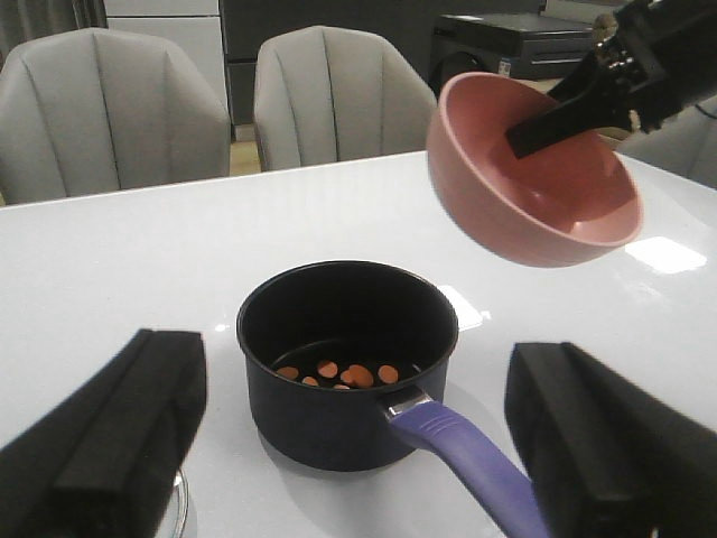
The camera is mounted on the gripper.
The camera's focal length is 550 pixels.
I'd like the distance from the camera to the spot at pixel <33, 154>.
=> 1123 millimeters.
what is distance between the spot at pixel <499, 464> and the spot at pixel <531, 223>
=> 132 millimeters.
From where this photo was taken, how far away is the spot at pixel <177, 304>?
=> 584 millimeters.
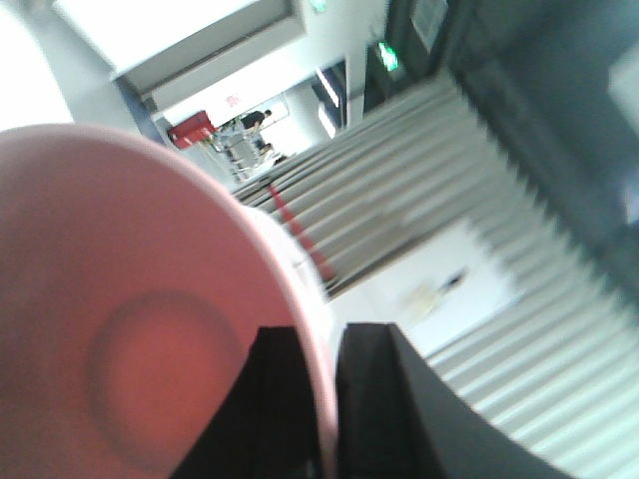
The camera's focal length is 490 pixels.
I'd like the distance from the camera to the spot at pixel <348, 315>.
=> 2985 millimeters.
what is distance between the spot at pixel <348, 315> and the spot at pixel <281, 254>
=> 2945 millimeters.
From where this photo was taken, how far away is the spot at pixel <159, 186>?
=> 120 millimeters.
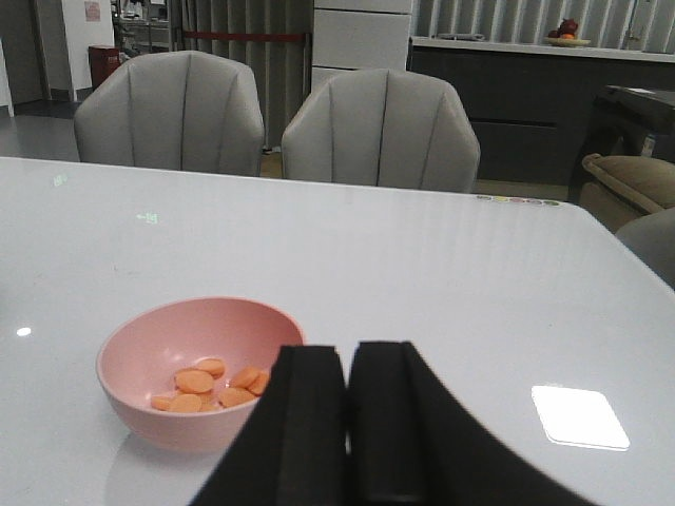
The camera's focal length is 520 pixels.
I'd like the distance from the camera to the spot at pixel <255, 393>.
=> 377 millimeters.
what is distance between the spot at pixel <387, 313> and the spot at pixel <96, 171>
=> 629 millimeters.
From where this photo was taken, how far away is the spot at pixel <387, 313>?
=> 516 millimeters.
